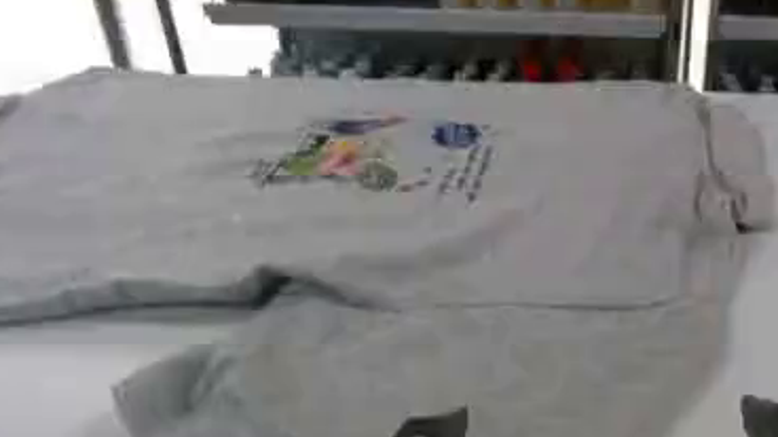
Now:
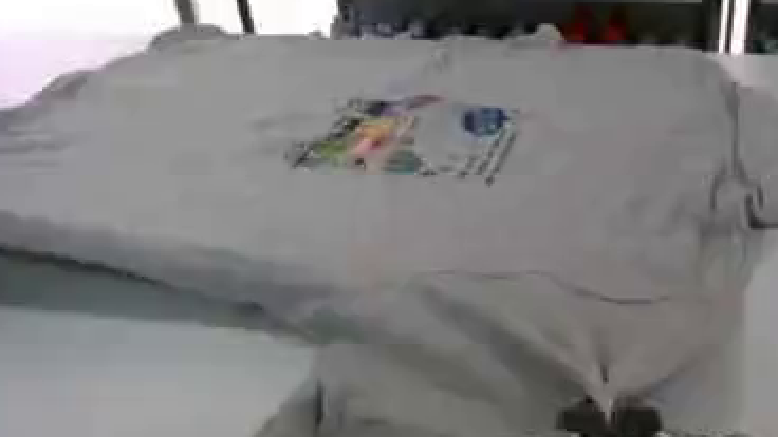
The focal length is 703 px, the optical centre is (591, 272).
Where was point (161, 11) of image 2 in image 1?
[92, 47]
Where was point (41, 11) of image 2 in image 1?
out of view
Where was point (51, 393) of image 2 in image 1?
out of view
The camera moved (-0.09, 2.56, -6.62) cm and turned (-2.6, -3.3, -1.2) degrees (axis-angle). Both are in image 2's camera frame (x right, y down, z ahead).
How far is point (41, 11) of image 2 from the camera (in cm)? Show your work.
Same point in image 1: out of view, so can't triangulate
Estimated depth ≈ 226.4 cm
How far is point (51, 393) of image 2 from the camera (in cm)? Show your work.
Same point in image 1: out of view, so can't triangulate
Estimated depth ≈ 27.7 cm
